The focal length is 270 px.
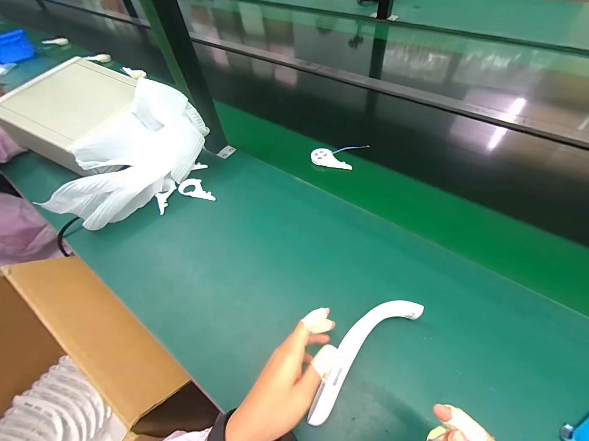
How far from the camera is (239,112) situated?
2.047ft

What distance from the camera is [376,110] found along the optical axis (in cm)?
178.9

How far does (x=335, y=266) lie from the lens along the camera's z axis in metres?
0.464

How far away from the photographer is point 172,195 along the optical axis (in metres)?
0.587

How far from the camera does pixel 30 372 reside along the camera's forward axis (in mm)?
613

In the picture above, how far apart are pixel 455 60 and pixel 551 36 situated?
378 mm

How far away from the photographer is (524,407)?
328mm

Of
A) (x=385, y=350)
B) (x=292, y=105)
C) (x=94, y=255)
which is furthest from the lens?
(x=292, y=105)

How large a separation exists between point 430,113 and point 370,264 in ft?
5.410

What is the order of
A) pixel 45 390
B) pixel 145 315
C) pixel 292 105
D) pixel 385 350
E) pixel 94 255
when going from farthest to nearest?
pixel 292 105, pixel 45 390, pixel 94 255, pixel 145 315, pixel 385 350

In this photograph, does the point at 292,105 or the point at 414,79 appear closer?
the point at 414,79

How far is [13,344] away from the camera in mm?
560

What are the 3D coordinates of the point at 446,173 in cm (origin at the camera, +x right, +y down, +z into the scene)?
(88.3, -27.1, 156.9)

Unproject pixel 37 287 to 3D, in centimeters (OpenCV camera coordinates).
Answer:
(-43.1, 11.3, 45.3)

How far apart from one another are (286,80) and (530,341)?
68.13 inches

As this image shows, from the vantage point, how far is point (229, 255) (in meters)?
0.491

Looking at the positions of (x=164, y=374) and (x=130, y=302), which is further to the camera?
(x=130, y=302)

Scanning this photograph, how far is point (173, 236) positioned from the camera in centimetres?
52.6

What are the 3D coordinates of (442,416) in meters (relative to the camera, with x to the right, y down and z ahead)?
(0.124, 0.164, 0.226)

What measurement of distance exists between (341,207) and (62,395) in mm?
712

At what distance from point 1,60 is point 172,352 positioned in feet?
4.148

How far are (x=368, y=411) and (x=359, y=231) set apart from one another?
267 mm

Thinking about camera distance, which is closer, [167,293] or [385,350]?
[385,350]
